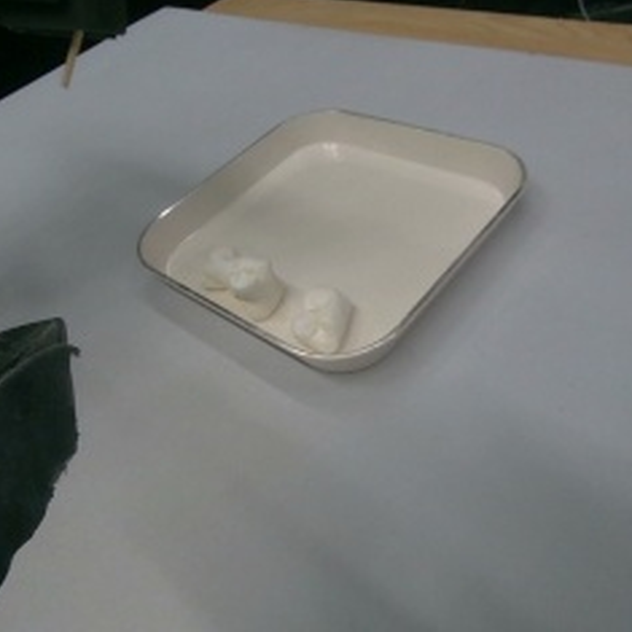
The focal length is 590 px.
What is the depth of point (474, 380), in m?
0.217
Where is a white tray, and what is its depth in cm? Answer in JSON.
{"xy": [359, 197], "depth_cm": 30.8}
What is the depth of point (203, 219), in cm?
31.8
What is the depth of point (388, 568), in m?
0.178
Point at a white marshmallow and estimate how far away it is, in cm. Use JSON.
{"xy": [321, 324], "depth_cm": 23.7}
